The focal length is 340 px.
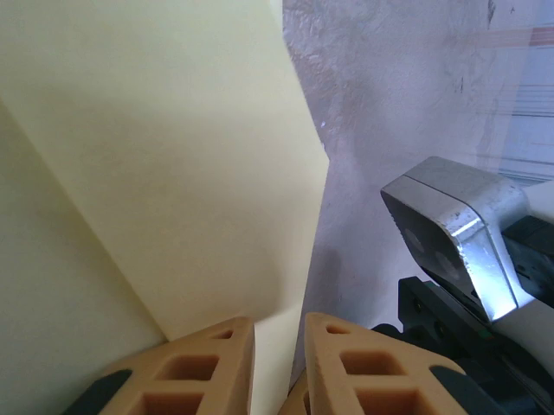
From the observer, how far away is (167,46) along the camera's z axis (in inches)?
2.44

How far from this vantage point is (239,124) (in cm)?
8.1

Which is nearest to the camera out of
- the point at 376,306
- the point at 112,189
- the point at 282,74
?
the point at 112,189

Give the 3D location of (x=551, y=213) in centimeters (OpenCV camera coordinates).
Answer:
(6.6, 0.2, 7.9)

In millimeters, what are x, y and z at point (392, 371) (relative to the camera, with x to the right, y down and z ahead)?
(24, 33, 67)

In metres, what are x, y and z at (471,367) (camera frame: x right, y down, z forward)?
(0.066, 0.054, 0.111)

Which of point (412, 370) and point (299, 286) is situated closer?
point (412, 370)

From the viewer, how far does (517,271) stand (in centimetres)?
8.6

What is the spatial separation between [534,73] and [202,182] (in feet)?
2.145

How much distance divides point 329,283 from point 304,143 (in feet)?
0.209

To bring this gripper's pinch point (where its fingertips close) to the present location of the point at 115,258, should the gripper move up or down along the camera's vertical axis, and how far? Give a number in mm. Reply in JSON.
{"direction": "up", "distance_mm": 24}

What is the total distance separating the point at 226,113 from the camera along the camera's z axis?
0.252 ft

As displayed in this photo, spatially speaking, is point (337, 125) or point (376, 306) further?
point (376, 306)

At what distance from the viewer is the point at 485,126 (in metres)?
0.351

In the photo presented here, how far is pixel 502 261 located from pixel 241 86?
79mm

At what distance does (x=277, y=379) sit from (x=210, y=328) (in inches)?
2.15

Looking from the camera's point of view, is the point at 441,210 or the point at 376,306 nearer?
the point at 441,210

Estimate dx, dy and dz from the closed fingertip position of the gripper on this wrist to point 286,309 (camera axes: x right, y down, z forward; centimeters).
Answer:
(0.4, 0.2, 2.3)

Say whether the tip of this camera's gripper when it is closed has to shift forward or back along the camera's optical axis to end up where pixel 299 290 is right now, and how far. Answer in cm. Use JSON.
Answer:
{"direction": "forward", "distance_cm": 2.7}

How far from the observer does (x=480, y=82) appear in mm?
286

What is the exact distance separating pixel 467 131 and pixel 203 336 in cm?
28.8

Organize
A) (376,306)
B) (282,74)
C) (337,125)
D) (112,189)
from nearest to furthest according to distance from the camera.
(112,189), (282,74), (337,125), (376,306)

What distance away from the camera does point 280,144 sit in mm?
94

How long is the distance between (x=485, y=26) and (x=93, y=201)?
303mm

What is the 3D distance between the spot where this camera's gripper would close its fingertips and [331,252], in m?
0.048

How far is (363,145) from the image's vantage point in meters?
0.135

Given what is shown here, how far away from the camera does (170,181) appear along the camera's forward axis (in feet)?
0.227
